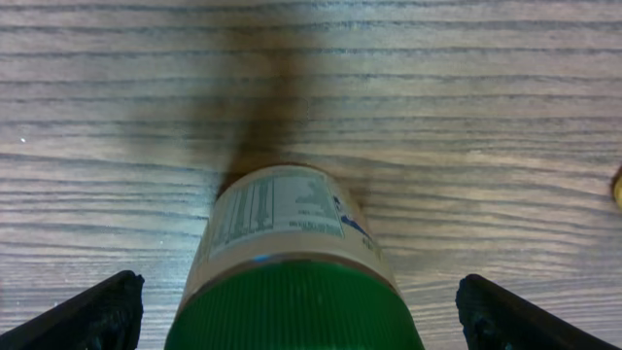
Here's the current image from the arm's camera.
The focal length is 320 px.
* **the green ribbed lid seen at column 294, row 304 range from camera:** 69 mm
